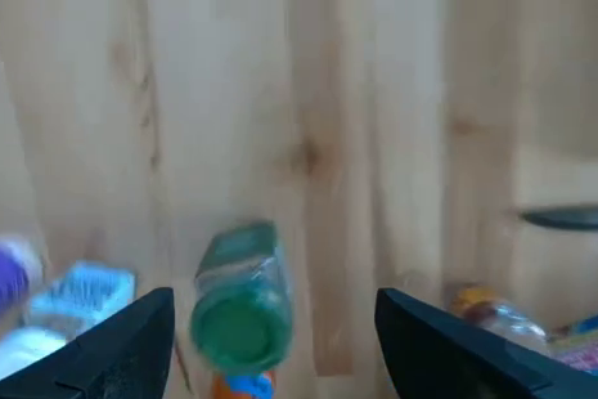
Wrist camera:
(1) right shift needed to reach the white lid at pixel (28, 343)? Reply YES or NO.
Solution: NO.
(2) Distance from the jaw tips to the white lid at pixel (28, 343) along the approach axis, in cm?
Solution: 7.1
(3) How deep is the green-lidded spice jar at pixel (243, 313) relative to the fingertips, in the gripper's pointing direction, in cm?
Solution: 6.1
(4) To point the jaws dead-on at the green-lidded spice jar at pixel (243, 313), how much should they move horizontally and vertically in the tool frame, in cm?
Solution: left: 0.8, down: 4.0
